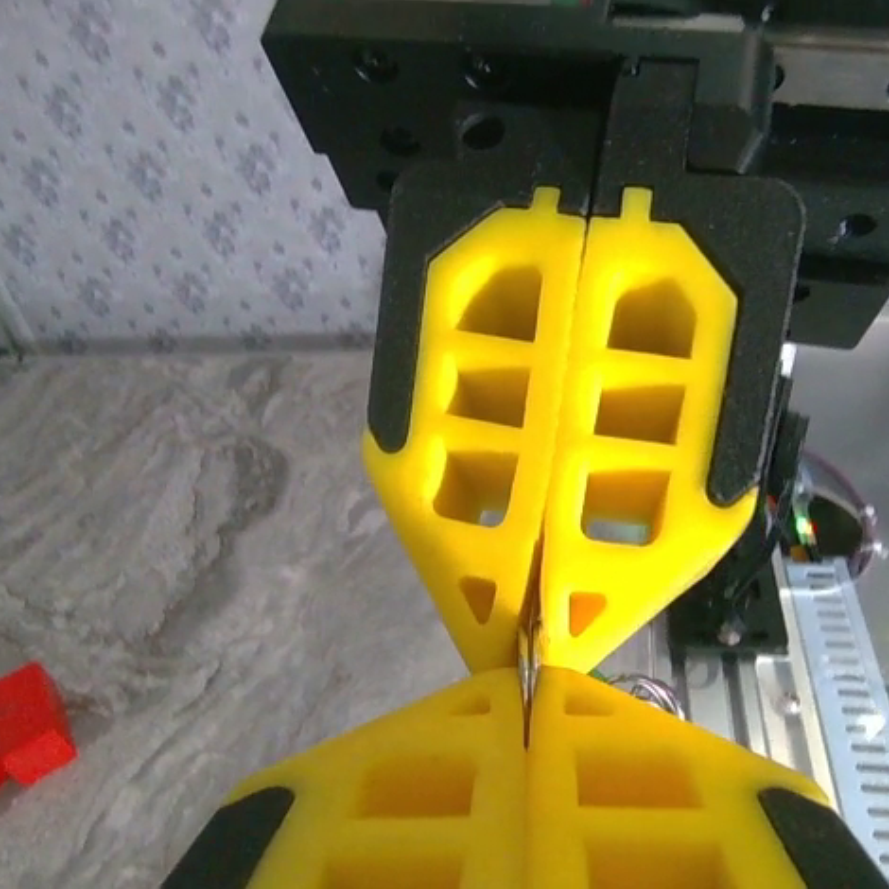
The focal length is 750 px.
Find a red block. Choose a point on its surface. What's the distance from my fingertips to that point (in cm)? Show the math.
Where the fingertips would meet: pixel (522, 715), depth ≈ 9.3 cm
Red block: pixel (31, 727), depth ≈ 41.0 cm
Ahead = object depth - fingertip depth = 41.0 - 9.3 = 31.7 cm
Right of the fingertips ≈ -27.0 cm
Down from the fingertips ≈ 12.7 cm
Straight-line distance = √(ahead² + right² + down²) = √(31.7² + (-27.0)² + 12.7²) = 43.5 cm
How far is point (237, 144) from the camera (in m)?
0.71
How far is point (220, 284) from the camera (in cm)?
80.8
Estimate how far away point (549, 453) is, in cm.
9.5
